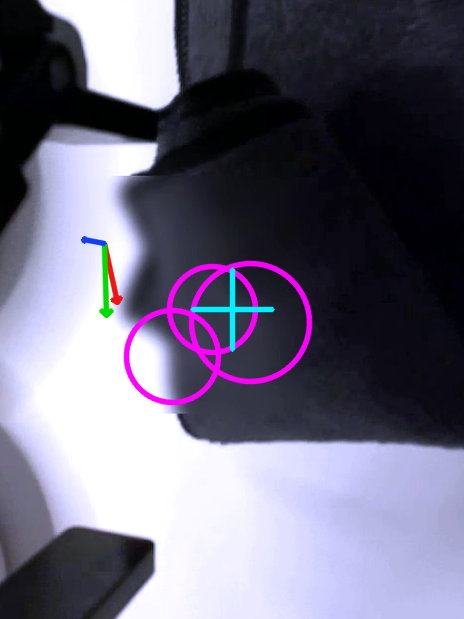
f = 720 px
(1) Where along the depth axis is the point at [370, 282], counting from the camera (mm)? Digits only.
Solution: 173
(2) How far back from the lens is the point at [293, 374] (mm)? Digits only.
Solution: 181
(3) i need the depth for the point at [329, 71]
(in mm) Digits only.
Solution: 207
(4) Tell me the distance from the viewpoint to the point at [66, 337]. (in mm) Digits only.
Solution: 278
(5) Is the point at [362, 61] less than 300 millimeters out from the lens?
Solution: Yes
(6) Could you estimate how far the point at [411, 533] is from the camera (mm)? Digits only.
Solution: 211
